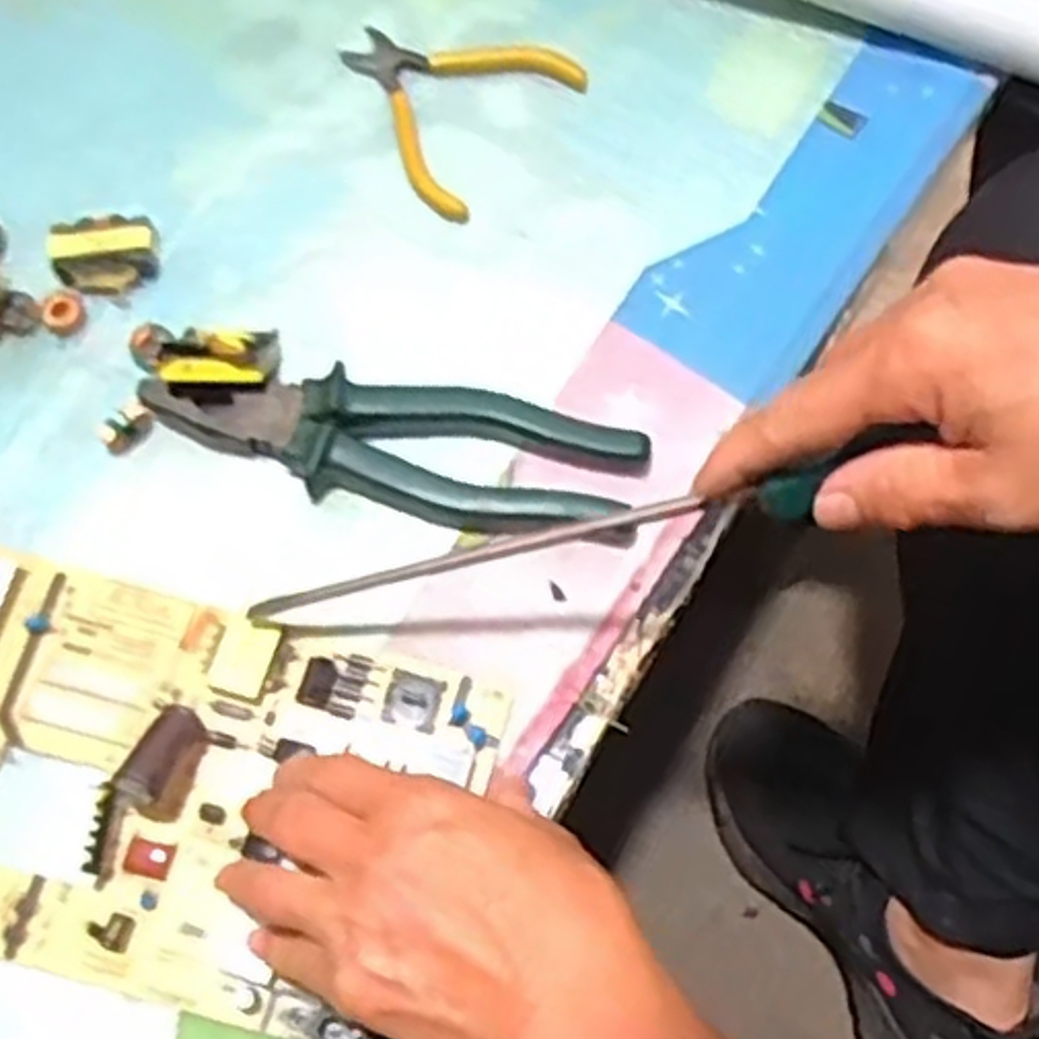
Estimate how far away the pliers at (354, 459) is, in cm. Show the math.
Edges: (145, 378), (636, 475)
Real span across the view: about 19.9 cm
Apparent span = sqrt((636 - 145)^2 + (475 - 378)^2) = 500 px
Focal length: about 1220 px
Depth = focal length * real span / apparent span = 1220 * 19.9 / 500 = 48.6 cm
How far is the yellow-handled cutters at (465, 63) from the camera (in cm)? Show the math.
Edges: (566, 54), (426, 208)
Real span across the view: about 9.2 cm
Apparent span = sqrt((566 - 426)^2 + (208 - 54)^2) = 208 px
Depth = focal length * real span / apparent span = 1220 * 9.2 / 208 = 54.0 cm
